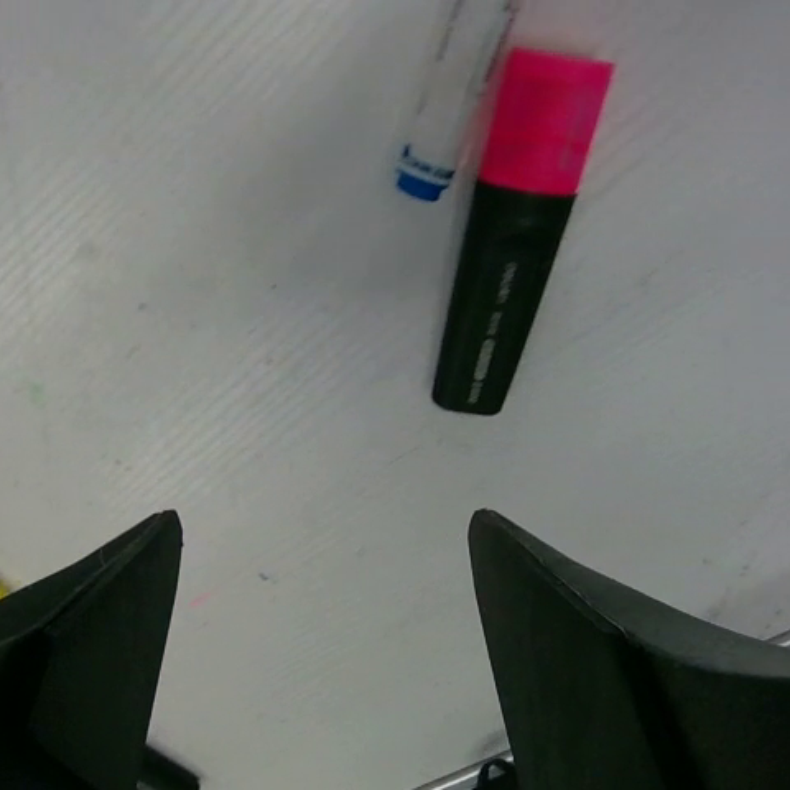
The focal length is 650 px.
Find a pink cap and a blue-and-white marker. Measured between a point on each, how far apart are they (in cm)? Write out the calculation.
Pink cap: at (552, 94), depth: about 15.9 cm
Blue-and-white marker: at (471, 40), depth: about 16.2 cm
Difference across the image: about 2.5 cm
Depth difference = 16.2 - 15.9 = 0.3 cm
Straight-line distance = sqrt(difference across the image^2 + depth difference^2) = sqrt(2.5^2 + 0.3^2) = 2.5 cm
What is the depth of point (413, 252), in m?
0.20
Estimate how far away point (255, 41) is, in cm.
17.1
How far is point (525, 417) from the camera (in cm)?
22.3
